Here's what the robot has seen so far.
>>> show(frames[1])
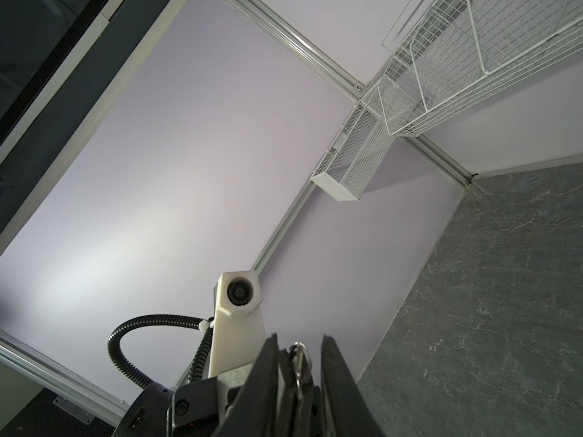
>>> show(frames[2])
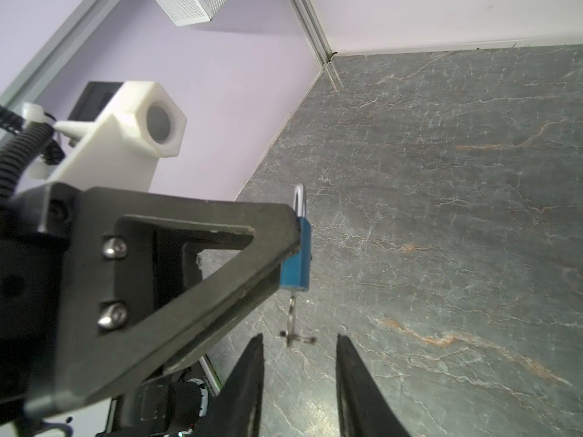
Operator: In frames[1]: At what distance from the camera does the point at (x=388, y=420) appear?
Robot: Somewhere near 0.517 meters.
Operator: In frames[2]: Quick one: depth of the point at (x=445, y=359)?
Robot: The camera is 0.278 meters from the point at (x=445, y=359).
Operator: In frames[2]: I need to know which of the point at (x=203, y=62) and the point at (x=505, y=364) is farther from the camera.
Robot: The point at (x=203, y=62) is deeper.
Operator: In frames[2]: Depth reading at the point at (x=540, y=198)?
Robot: I'd estimate 0.288 meters.
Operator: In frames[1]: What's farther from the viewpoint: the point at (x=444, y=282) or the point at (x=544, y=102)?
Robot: Looks like the point at (x=444, y=282).
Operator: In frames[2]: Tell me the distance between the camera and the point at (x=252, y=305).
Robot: Roughly 0.106 meters.
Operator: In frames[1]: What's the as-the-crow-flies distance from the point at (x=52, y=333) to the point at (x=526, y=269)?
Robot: Looks like 1.059 meters.
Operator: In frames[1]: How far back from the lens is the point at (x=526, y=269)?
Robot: I'd say 0.430 meters.
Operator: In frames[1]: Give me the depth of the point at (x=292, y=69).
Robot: Estimated at 0.702 meters.
